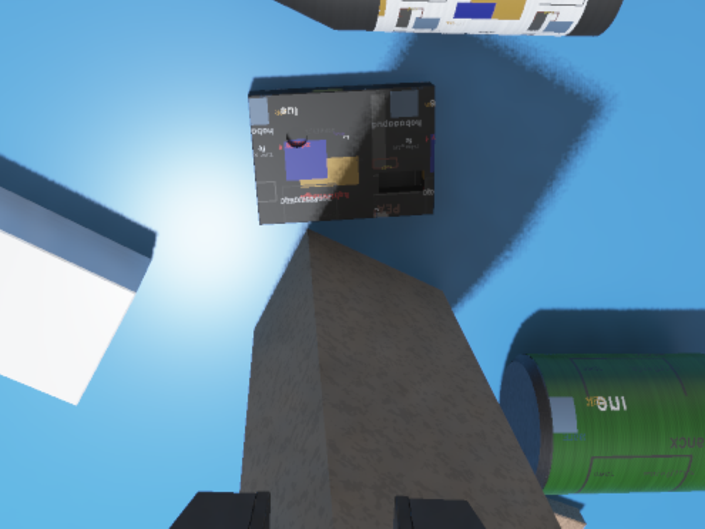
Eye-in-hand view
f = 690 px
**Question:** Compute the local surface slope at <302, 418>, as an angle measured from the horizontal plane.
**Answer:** 90 deg

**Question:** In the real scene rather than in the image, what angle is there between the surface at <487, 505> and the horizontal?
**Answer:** 90 deg

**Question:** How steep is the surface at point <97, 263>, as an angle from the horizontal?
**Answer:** 90 deg

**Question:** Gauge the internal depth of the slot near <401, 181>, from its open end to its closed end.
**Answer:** 1.0 centimetres

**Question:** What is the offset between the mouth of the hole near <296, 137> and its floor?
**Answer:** 0.4 centimetres

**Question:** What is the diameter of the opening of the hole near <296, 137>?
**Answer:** 1.0 centimetres

